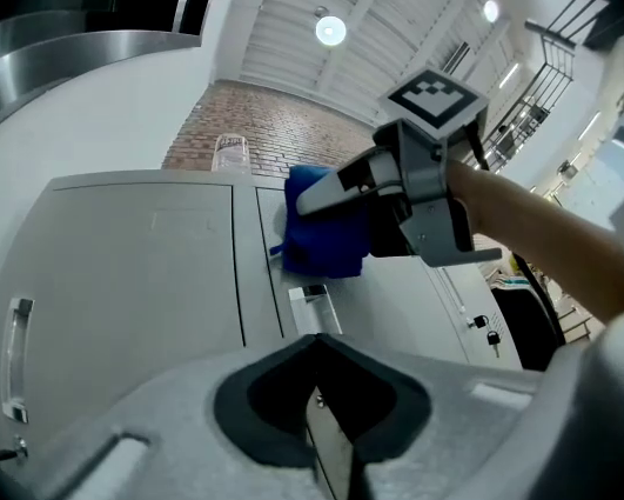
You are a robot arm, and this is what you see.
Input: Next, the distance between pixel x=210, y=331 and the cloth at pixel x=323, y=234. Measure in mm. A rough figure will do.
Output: 127 millimeters
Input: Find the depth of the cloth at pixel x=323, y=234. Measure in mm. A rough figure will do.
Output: 167 millimeters
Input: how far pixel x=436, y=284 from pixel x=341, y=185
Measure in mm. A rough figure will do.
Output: 260 millimeters
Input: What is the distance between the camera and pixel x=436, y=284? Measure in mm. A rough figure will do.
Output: 271 millimeters
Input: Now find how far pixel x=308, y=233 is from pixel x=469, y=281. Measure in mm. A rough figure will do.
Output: 425 millimeters
